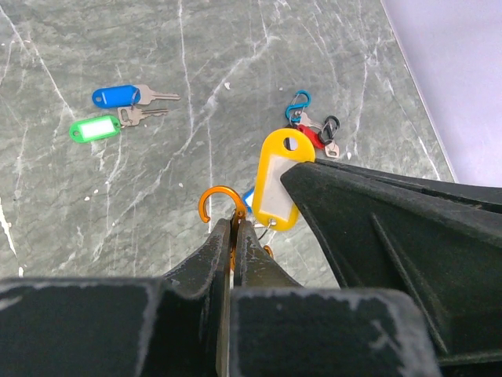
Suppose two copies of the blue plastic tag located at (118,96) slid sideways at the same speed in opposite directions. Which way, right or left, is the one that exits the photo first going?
left
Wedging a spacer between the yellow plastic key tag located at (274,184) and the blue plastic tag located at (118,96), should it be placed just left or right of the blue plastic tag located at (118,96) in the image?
right
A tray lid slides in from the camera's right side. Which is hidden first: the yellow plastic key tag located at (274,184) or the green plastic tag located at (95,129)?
the yellow plastic key tag
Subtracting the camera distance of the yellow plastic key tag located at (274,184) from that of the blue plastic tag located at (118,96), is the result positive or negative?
positive
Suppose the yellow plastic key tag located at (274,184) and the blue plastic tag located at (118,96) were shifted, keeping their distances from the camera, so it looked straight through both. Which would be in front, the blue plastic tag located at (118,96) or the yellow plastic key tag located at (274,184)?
the yellow plastic key tag
